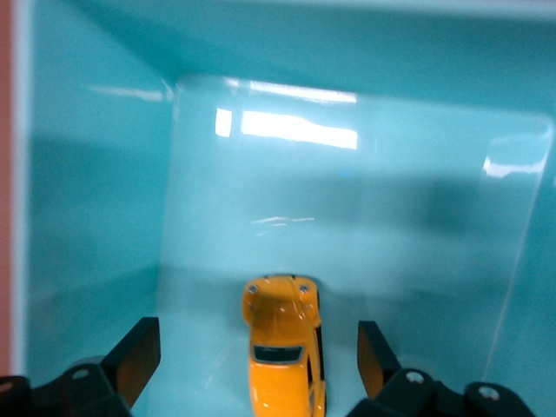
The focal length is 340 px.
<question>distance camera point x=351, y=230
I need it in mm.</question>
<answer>About 208 millimeters.</answer>
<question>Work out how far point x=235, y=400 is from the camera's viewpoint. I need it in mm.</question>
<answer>About 240 millimeters.</answer>
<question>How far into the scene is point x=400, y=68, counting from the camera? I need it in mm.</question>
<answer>About 153 millimeters.</answer>
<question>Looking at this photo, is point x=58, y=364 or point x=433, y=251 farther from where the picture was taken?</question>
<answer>Point x=433, y=251.</answer>
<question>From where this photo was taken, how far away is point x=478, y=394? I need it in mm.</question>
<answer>About 96 millimeters.</answer>
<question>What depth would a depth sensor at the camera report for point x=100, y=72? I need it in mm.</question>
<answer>About 154 millimeters.</answer>
